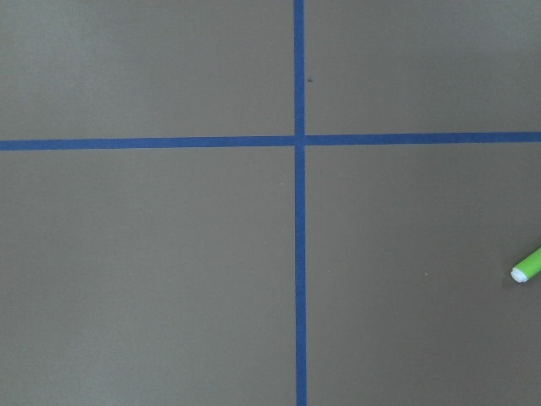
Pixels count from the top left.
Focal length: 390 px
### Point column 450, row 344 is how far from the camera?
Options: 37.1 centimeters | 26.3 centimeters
37.1 centimeters

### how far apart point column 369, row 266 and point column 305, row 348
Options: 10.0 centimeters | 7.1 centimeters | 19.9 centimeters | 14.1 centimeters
10.0 centimeters

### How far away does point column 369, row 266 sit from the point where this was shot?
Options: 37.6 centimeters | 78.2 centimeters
37.6 centimeters

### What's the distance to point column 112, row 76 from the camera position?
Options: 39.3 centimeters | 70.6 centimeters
39.3 centimeters

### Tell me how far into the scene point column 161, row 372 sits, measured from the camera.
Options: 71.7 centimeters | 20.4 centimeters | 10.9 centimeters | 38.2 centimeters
38.2 centimeters

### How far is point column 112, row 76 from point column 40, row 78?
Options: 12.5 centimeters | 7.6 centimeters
7.6 centimeters

